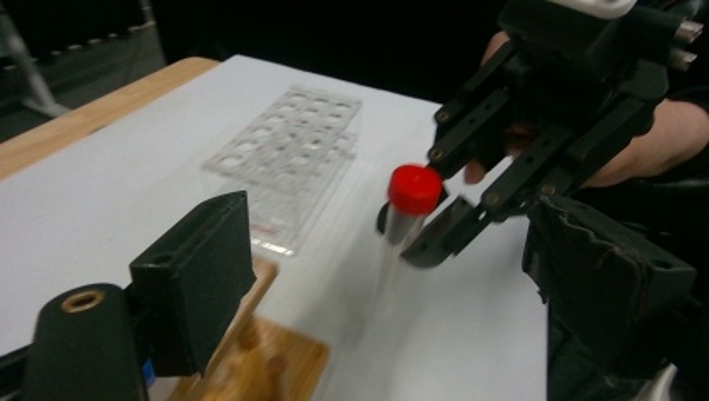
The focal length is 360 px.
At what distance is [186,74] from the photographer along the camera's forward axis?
585mm

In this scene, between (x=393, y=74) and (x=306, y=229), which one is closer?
(x=306, y=229)

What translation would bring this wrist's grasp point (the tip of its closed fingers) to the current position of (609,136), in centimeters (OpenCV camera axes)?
(9.2, -3.3, 3.0)

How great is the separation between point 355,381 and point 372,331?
0.123 feet

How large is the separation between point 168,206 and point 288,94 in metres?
0.159

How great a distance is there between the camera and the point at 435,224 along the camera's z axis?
0.164m

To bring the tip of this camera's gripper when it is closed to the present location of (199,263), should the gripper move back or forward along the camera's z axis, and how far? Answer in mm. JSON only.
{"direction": "back", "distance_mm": 40}

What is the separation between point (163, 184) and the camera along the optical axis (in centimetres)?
36.0

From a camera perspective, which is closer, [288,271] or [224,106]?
[288,271]

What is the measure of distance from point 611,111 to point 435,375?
0.617ft

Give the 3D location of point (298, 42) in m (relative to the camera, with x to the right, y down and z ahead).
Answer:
(-0.177, -0.500, 1.142)

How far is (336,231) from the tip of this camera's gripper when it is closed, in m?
0.222

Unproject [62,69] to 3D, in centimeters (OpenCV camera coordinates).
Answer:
(-147.7, -66.8, 182.3)

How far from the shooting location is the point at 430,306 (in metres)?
0.281

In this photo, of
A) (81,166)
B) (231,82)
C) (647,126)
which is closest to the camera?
(647,126)

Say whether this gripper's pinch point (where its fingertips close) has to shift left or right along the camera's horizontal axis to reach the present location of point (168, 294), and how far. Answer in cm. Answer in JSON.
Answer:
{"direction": "left", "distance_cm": 4.4}

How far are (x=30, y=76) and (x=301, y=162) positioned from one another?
1702 mm

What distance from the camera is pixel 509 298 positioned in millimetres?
293

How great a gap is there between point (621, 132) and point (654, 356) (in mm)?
114

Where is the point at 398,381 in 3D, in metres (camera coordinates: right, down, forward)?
(0.029, 0.119, 0.238)

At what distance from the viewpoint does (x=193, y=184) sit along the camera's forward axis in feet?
1.192

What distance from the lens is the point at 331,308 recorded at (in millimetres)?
274

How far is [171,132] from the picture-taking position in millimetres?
428

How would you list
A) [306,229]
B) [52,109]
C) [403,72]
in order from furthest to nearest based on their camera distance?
[52,109] → [403,72] → [306,229]

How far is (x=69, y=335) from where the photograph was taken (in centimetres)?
5.5

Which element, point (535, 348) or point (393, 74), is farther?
point (393, 74)

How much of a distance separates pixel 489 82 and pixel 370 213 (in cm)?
18.9
